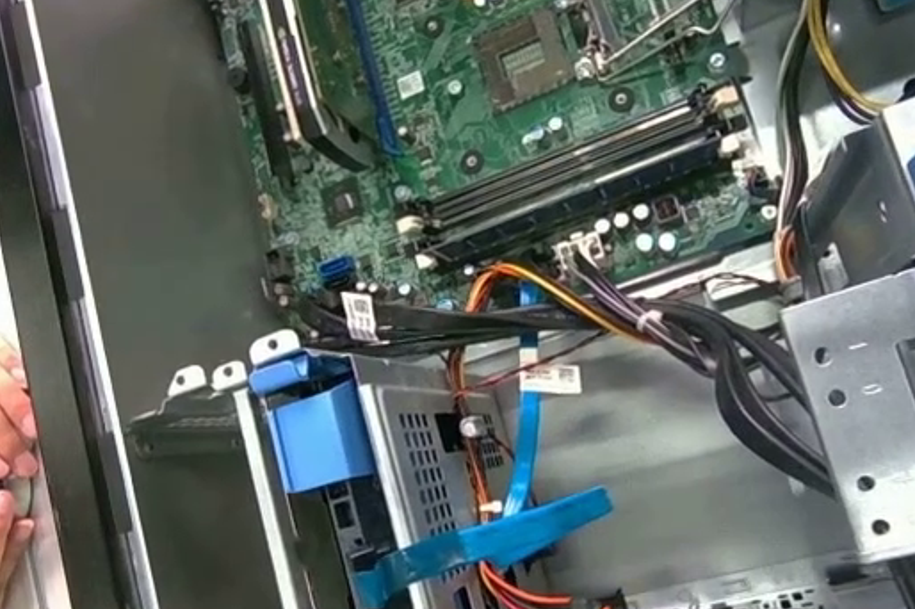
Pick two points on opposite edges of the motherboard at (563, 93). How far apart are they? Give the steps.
Real size ≈ 25.7 cm
Edges: (248, 141), (742, 66)
Apparent size = sqrt((742 - 248)^2 + (141 - 66)^2) = 500 px
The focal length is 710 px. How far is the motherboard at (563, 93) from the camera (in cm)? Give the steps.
Depth = focal length * real size / apparent size = 710 * 25.7 / 500 = 36.5 cm
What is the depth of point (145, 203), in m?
0.286
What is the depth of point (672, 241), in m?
0.308
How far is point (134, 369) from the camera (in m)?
0.250
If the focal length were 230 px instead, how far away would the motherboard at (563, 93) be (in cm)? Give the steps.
Depth = focal length * real size / apparent size = 230 * 25.7 / 500 = 11.8 cm
